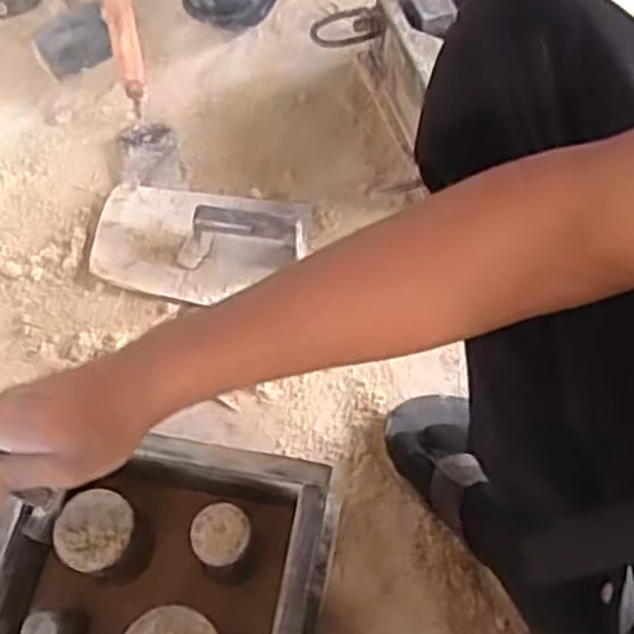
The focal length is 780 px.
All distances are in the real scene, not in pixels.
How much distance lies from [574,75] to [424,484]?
0.374 meters

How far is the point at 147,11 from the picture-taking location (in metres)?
1.028

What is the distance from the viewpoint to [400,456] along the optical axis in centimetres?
70.3

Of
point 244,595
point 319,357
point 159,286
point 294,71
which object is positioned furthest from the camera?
point 294,71

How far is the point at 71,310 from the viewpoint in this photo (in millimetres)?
805

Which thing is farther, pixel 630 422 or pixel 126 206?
pixel 126 206

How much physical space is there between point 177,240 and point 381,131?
27.1 centimetres

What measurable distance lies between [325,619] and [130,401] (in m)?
0.327

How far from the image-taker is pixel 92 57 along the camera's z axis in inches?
36.94

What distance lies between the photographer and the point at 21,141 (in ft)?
3.074

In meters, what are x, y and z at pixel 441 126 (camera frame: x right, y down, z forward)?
(0.073, -0.112, 0.457)

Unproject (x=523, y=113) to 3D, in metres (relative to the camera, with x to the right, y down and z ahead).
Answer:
(0.120, -0.119, 0.453)

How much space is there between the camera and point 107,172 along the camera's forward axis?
90.9 cm

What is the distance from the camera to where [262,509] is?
2.202 ft

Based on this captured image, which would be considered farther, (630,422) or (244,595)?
(244,595)

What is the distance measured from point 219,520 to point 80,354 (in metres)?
0.276

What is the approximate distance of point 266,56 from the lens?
963 mm

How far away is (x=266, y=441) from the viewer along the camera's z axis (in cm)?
74.5

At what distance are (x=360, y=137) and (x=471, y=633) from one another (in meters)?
0.537

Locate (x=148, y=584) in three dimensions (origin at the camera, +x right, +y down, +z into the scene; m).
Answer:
(-0.137, 0.217, 0.646)

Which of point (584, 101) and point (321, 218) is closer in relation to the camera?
point (584, 101)

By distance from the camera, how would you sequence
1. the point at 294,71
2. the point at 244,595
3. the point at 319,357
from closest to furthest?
the point at 319,357 → the point at 244,595 → the point at 294,71

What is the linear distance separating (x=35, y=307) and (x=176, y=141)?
0.835ft
